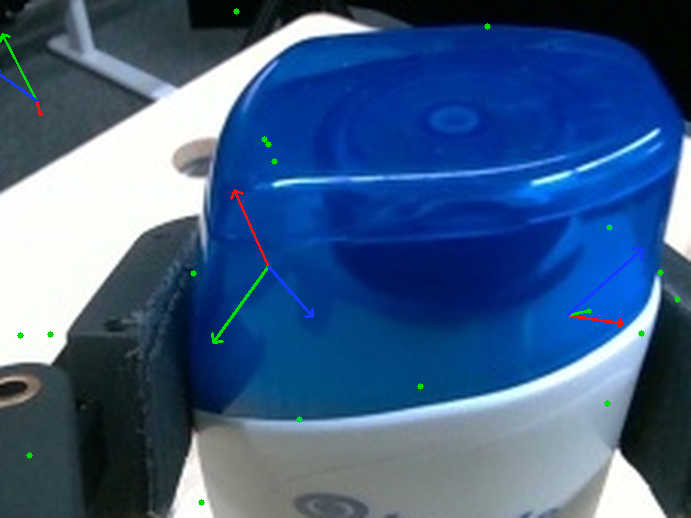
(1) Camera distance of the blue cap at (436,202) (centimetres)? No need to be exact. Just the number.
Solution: 6
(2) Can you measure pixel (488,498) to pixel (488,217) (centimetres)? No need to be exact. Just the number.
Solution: 3
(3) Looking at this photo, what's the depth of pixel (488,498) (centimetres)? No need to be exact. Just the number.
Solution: 8
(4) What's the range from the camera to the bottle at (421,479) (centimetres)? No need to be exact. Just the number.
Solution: 7
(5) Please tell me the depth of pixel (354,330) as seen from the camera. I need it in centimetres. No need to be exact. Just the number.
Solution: 7
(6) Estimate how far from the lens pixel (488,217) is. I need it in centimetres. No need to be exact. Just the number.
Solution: 6
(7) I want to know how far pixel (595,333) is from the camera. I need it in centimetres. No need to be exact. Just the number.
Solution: 7
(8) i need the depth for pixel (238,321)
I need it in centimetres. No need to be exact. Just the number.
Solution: 7
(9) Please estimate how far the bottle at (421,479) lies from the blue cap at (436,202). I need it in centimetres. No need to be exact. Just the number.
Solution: 3
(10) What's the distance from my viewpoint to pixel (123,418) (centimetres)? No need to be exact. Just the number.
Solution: 7
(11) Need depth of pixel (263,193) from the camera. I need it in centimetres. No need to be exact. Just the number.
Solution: 6
